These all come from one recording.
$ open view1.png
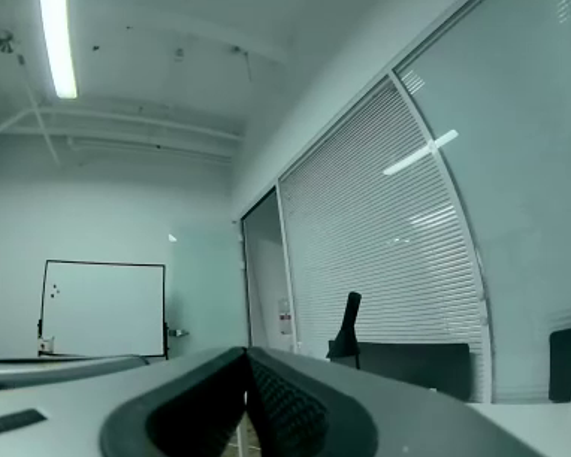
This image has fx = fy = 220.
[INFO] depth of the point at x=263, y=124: 229 centimetres
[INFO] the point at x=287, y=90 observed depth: 195 centimetres
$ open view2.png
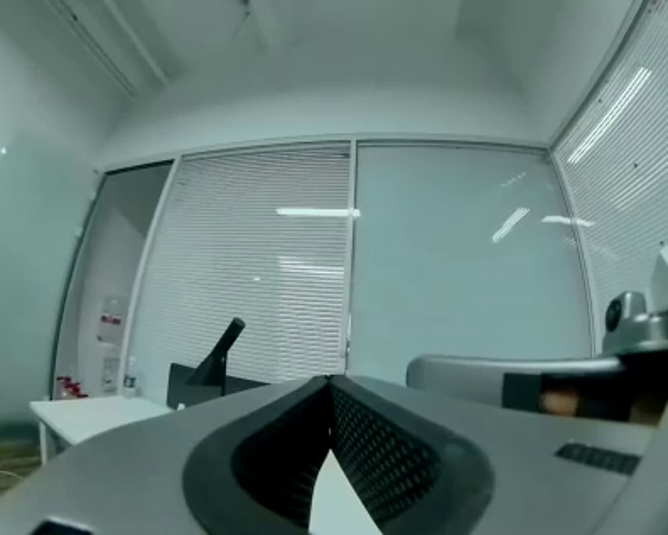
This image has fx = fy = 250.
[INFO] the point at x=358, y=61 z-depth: 160 centimetres
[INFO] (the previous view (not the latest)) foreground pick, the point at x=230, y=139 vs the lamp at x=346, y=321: The lamp at x=346, y=321
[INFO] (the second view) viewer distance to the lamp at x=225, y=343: 76 centimetres
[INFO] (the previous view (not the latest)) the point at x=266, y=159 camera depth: 218 centimetres
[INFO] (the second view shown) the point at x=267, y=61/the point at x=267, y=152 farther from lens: The point at x=267, y=61
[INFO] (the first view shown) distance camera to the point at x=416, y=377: 83 centimetres
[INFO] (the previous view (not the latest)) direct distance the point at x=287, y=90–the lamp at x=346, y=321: 201 centimetres
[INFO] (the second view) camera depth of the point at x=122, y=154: 163 centimetres
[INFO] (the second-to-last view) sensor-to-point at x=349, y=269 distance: 129 centimetres
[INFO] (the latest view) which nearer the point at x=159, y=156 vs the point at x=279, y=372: The point at x=279, y=372
